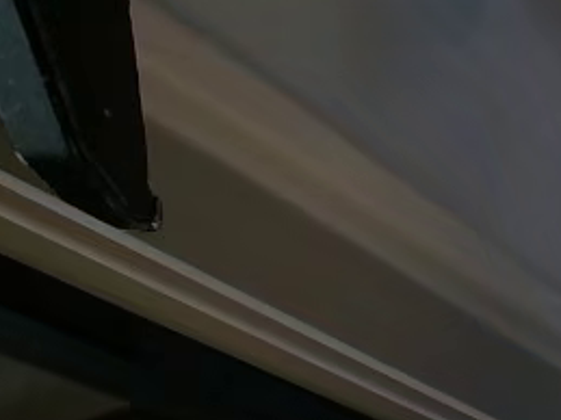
[request] Say which is more distant from the camera: pixel (x=115, y=284) or pixel (x=61, y=154).
[reply] pixel (x=115, y=284)
[request] Which has the lower depth value, pixel (x=131, y=226) or pixel (x=70, y=154)?
[reply] pixel (x=70, y=154)
[request] Depth to pixel (x=9, y=1), please. Round it. Spell it out.
[reply] seven centimetres
[request] How much distance separates the camera from pixel (x=66, y=105)? Round it. Spell it out.
[reply] eight centimetres
[request] Guess how far pixel (x=120, y=213) is from the lens. Round it. Spell it out.
[reply] ten centimetres
